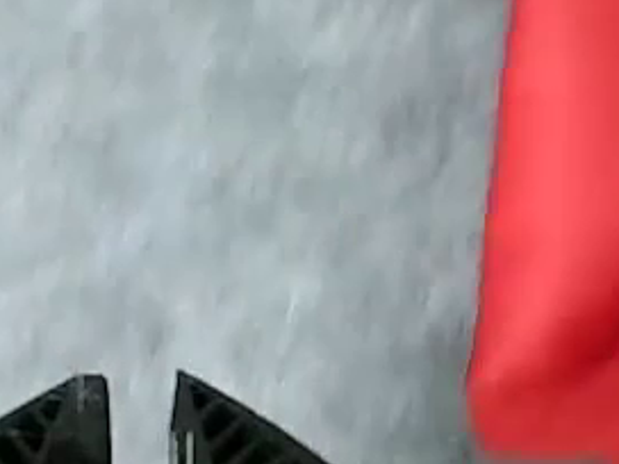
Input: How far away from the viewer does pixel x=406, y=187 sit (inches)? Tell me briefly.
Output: About 8.7 inches from the camera.
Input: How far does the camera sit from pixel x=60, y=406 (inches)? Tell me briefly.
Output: Around 4.9 inches.
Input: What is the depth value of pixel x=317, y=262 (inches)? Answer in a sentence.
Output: Pixel x=317, y=262 sits about 8.9 inches away.
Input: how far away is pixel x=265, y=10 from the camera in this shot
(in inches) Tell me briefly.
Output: About 8.0 inches.
